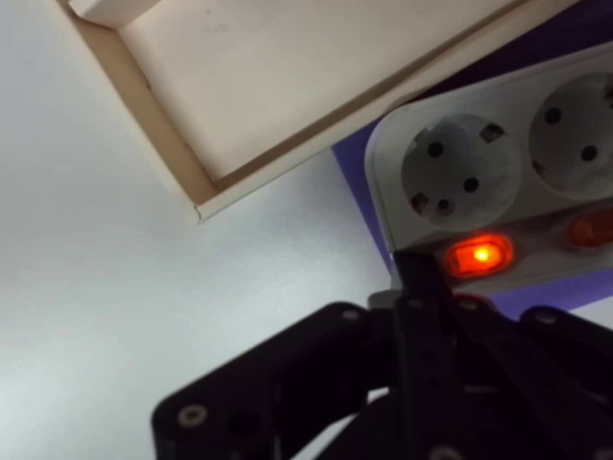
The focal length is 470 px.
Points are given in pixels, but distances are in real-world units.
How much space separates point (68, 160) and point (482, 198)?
182 mm

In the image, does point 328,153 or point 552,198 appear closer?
point 552,198

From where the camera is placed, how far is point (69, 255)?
0.234m

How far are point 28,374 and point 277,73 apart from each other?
8.10 inches

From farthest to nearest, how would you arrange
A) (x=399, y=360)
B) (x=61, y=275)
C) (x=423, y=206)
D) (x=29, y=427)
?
(x=29, y=427), (x=61, y=275), (x=423, y=206), (x=399, y=360)

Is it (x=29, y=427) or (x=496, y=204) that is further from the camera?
(x=29, y=427)

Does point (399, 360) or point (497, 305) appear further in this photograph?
point (497, 305)

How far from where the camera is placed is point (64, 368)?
25.3 centimetres

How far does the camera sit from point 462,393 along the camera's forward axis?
0.276 ft

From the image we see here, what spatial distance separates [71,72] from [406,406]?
0.203 meters

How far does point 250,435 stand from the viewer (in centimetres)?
8.9

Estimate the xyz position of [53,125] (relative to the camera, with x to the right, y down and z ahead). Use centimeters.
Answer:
(-11.4, -4.7, 21.8)

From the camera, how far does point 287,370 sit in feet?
0.323

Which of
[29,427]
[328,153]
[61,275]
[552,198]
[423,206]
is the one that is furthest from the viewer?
[29,427]

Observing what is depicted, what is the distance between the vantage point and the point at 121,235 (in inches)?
8.94

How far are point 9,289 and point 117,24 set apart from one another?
14.4cm

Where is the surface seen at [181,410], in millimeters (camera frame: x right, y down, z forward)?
(-23, 33, 87)

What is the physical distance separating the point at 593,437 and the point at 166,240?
19.1cm

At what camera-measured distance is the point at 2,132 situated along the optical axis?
8.78 inches

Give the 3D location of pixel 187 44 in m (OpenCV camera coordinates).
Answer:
(-0.049, -0.076, 0.196)

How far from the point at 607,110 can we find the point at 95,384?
0.263m

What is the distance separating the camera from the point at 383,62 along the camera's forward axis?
7.24 inches

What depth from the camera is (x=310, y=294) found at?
0.718ft
